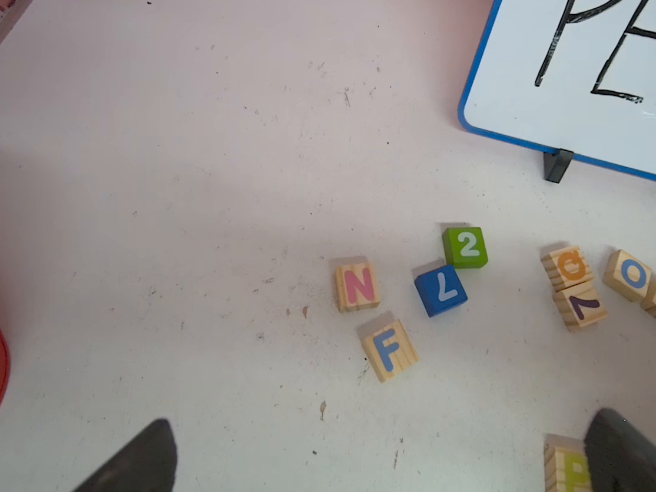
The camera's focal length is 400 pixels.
Which way should I jog the tool to line it up with the block at 388,348, left or right?
right
How far must the end effector move forward until its tips are level with the block at 388,348? Roughly is fine. Spell it out.
fourteen centimetres
